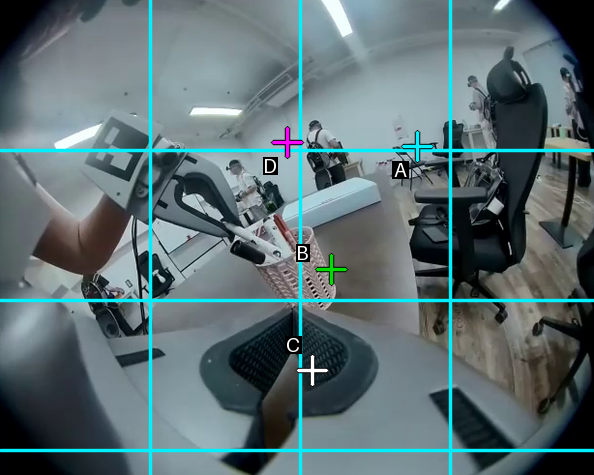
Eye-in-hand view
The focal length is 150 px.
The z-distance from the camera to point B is 0.26 meters.
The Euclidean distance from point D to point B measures 4.33 meters.
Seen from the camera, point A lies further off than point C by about 2.16 meters.
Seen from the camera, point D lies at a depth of 3.63 meters.
